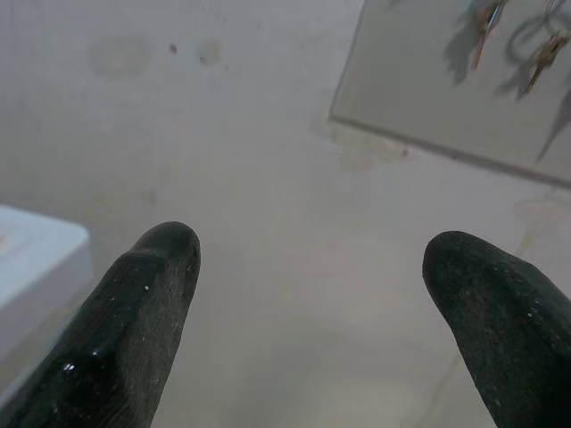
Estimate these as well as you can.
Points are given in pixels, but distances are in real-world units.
dist the point at (467, 16) to the point at (279, 147)? Use a full sentence.
Taking depth into account, the point at (467, 16) and the point at (279, 147) are 22.5 cm apart.
How big is the depth gap between the point at (340, 300) and the point at (467, 16)? Use a full sentence.
Along the optical axis, the point at (340, 300) is offset behind the point at (467, 16) by 17.3 cm.
Which lies at a shorter distance from the camera: the point at (474, 278) or the point at (282, 224)? Use a full sentence.
Out of the point at (474, 278) and the point at (282, 224), closest to the camera is the point at (474, 278).
Give an estimate of the distance between the point at (340, 300) and the point at (474, 278). Use a full sentence.
The Euclidean distance from the point at (340, 300) to the point at (474, 278) measures 44.5 cm.
